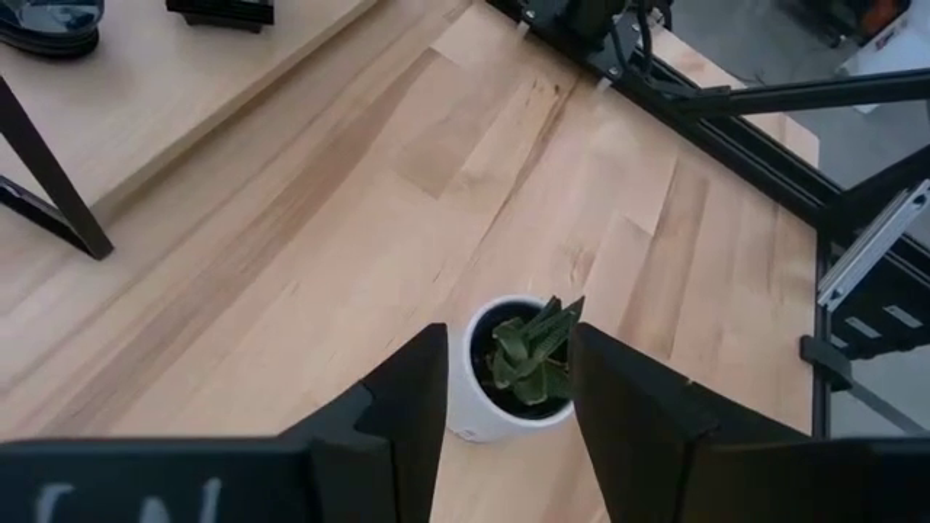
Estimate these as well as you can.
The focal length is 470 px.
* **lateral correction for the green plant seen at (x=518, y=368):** Right
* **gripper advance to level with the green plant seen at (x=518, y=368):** 11.7 centimeters
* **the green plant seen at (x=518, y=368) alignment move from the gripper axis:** 1.5 centimeters to the right and 7.9 centimeters down
